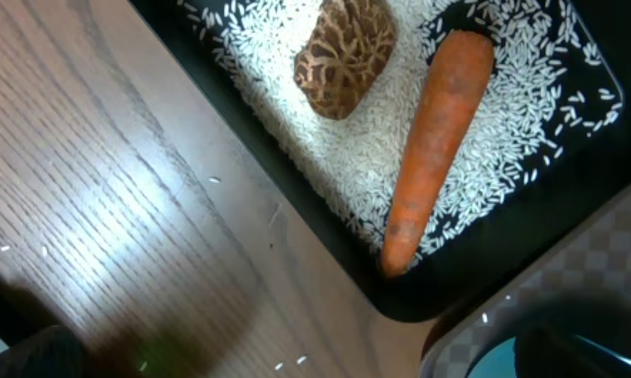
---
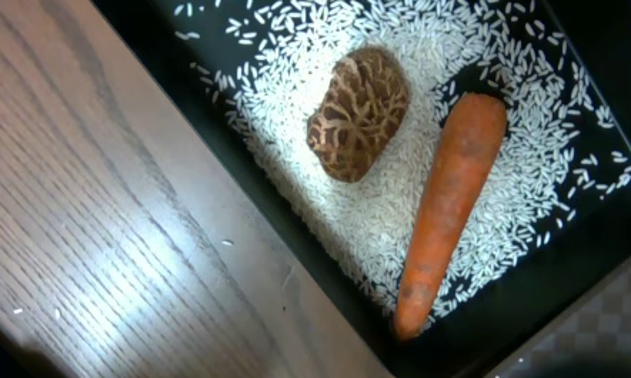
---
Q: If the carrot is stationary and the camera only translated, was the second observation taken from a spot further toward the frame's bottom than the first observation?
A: no
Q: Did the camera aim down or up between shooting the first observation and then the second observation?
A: up
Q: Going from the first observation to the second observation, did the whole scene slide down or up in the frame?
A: down
